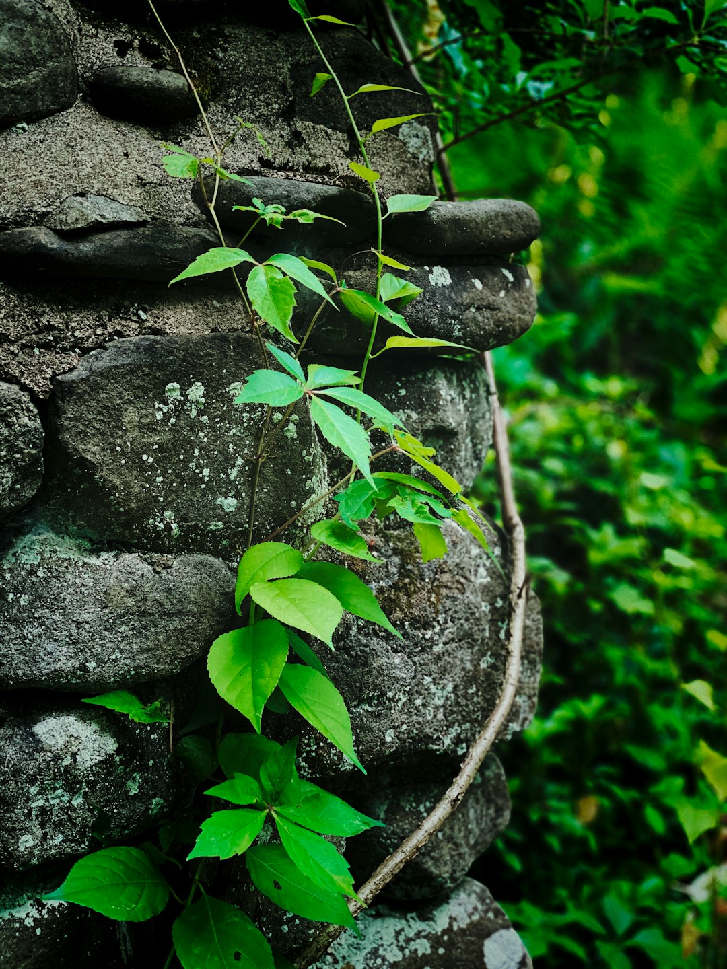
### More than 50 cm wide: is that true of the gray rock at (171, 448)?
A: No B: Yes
A

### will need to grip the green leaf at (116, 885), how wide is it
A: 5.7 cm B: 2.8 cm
A

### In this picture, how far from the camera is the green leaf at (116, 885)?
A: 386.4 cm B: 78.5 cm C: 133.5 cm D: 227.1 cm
B

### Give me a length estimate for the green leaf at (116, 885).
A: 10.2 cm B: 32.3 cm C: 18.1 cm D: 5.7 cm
A

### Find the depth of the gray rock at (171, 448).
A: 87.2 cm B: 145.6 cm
A

